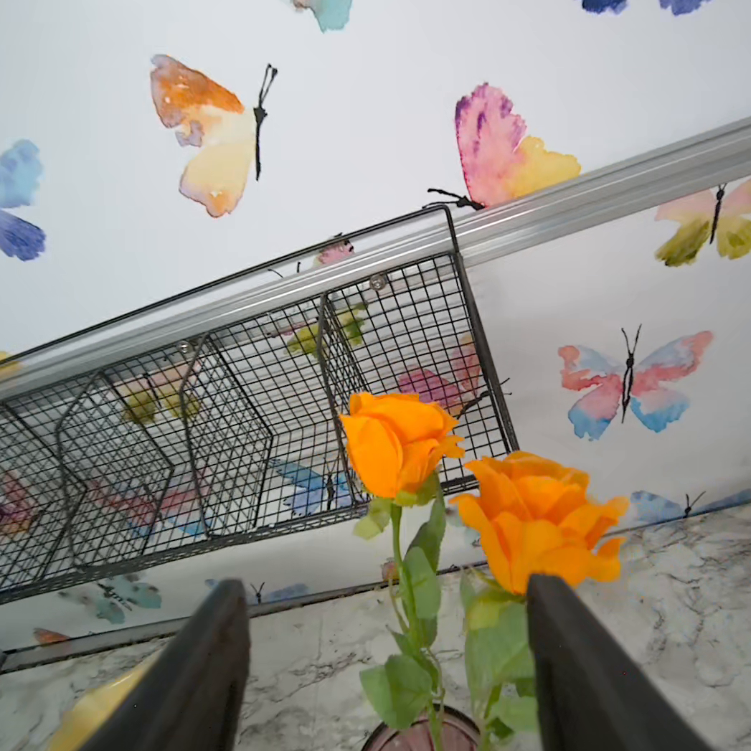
Query: State whether the orange bloom seen at (399, 429) appears left or right of the gripper.
Options: right | left
Result: right
Query: How far into the scene is the orange bloom seen at (399, 429), counting from the camera?
Options: 26.2 cm | 16.1 cm
Result: 26.2 cm
